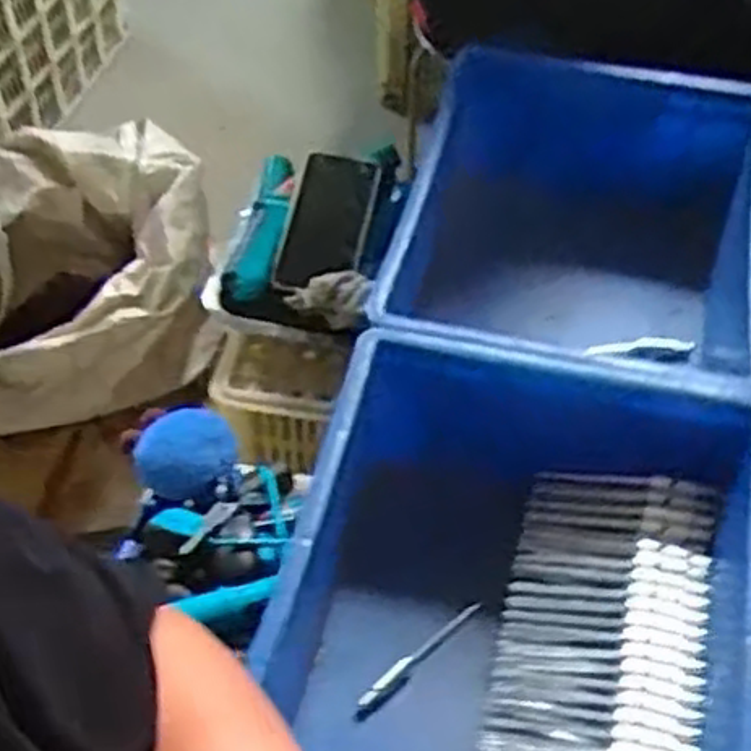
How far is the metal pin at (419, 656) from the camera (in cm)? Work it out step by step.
Endpoints: (356, 718), (476, 602)
Real span ≈ 12.1 cm
Apparent span = √((476 - 356)² + (718 - 602)²) = 167 px
Focal length ≈ 1040 px
Depth = focal length · real span / apparent span = 1040 · 12.1 / 167 = 75.4 cm
